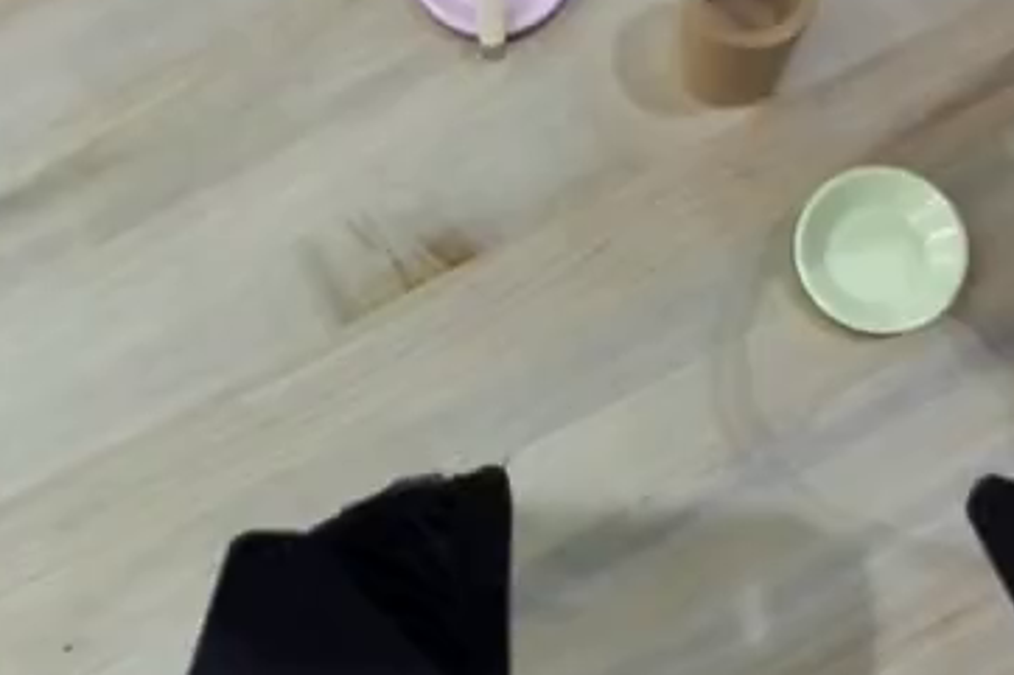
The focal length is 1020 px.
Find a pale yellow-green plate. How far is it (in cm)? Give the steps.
Location: (878, 233)
Edges: (796, 252), (967, 252)
Apparent span = 967 - 796 = 171 px
Actual span: about 7.8 cm
Distance from the camera = focal length * actual span / apparent span = 1020 * 7.8 / 171 = 46.5 cm
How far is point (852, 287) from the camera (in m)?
0.48
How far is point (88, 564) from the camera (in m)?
0.47
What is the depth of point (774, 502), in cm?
46.7
